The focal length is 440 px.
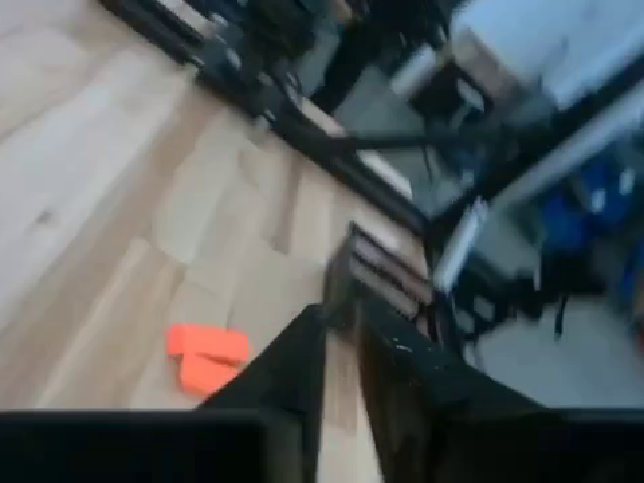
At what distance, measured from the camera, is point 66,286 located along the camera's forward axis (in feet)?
0.862

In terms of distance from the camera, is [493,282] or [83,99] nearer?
[83,99]

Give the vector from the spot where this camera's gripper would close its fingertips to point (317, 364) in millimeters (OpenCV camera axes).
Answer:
(-7, 0, -37)

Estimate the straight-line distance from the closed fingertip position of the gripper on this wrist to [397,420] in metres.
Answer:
0.037

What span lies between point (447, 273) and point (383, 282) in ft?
0.521

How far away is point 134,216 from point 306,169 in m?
0.287

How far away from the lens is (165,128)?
1.417ft

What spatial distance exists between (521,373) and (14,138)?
9.183ft

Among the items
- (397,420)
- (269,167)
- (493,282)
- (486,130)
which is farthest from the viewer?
(493,282)

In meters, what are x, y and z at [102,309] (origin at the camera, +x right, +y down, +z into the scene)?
(-0.139, 0.043, 0.269)

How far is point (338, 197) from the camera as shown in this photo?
23.24 inches

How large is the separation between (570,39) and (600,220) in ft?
5.709

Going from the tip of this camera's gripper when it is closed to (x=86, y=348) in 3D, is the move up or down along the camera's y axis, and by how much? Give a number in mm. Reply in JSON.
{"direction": "down", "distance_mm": 42}

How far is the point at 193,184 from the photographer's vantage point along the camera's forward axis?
405mm

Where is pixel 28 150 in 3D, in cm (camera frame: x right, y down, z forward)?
(-21.3, -6.6, 30.5)

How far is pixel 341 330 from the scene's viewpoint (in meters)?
0.407

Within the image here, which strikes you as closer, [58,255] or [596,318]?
[58,255]

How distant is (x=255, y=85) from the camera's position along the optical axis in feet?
1.805

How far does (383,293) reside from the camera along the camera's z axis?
1.591 feet

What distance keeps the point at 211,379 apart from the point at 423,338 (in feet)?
0.744

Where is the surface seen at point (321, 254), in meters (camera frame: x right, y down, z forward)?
(-0.001, 0.014, 0.477)

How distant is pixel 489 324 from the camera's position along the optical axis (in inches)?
30.11

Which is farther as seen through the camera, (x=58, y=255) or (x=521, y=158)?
(x=521, y=158)

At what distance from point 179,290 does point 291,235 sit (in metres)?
0.167

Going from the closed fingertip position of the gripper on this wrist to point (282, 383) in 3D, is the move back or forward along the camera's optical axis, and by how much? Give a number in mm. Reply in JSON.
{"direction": "back", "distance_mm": 45}

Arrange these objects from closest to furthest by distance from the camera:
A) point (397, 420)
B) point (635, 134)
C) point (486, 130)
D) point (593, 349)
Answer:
point (397, 420)
point (486, 130)
point (593, 349)
point (635, 134)

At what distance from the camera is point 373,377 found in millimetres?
87
